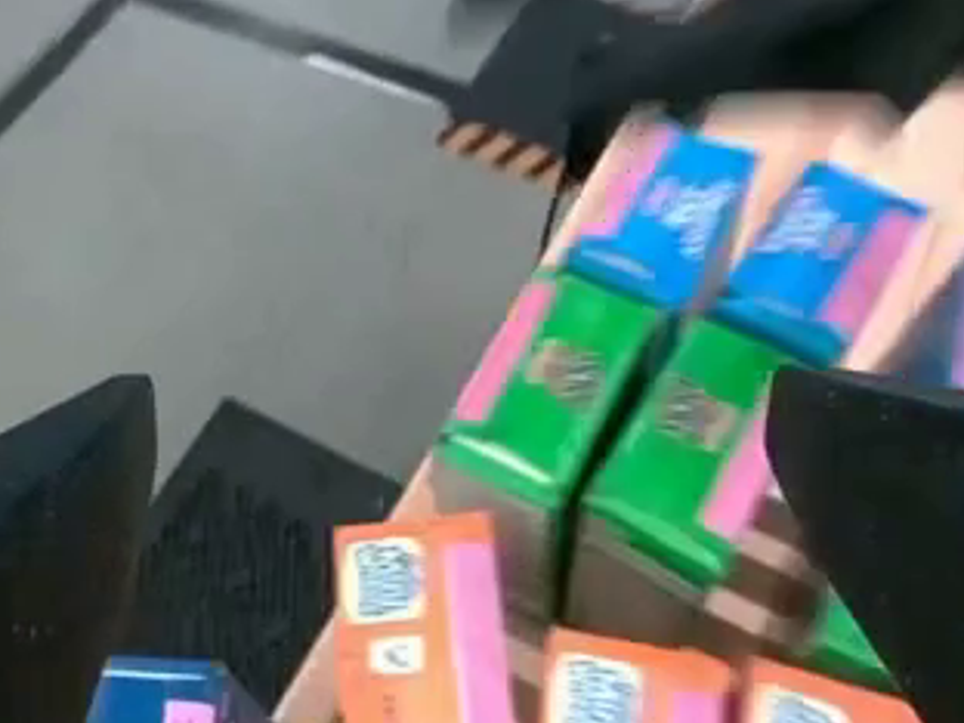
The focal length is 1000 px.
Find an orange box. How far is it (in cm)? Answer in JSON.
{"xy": [424, 650], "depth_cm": 25.7}
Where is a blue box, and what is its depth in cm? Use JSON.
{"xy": [807, 282], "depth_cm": 30.8}
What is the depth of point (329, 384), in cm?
157.7
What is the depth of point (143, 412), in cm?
10.2
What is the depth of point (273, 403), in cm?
156.3
